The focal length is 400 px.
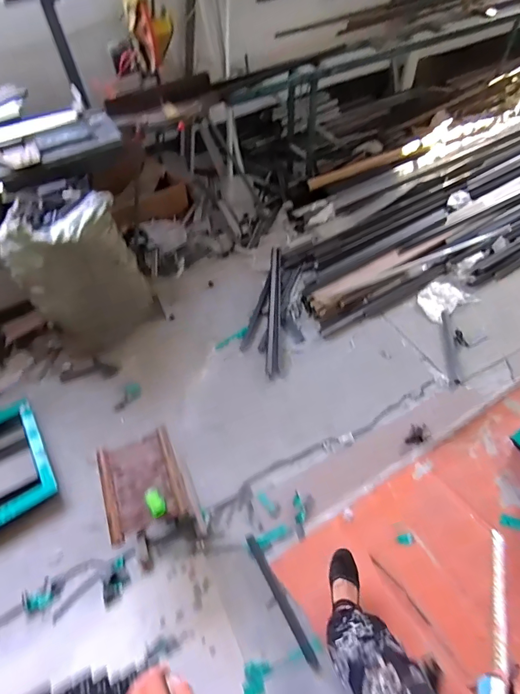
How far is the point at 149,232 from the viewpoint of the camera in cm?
239.5

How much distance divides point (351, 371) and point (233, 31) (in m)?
1.97

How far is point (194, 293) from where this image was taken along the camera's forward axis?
2295 millimetres

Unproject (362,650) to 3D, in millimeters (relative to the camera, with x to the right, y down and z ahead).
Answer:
(223, 660, 867)

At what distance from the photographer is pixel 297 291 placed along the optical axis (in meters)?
2.15

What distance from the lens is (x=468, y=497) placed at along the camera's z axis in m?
1.45

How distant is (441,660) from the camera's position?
3.789 feet

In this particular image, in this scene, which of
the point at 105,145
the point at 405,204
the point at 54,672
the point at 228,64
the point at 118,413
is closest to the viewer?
the point at 54,672

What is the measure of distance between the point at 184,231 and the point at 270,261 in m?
0.56

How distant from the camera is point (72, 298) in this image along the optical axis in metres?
1.70

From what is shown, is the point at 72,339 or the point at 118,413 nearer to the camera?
the point at 118,413

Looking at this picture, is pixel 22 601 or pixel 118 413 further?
pixel 118 413

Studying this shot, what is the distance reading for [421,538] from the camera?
4.470 feet

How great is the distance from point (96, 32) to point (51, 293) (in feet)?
4.56

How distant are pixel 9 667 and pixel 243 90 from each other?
2677mm

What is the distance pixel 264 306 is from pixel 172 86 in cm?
125.2

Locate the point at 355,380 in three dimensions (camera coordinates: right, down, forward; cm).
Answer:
(45.0, 15.6, 187.0)

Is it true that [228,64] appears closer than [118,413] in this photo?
No

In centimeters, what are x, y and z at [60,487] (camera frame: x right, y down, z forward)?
(-75.8, 53.4, 151.3)

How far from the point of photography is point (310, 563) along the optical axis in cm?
133.4

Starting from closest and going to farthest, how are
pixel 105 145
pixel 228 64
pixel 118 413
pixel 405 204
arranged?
pixel 118 413 → pixel 105 145 → pixel 228 64 → pixel 405 204

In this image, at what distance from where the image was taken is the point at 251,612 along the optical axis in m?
1.28

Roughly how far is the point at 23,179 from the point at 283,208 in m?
1.51
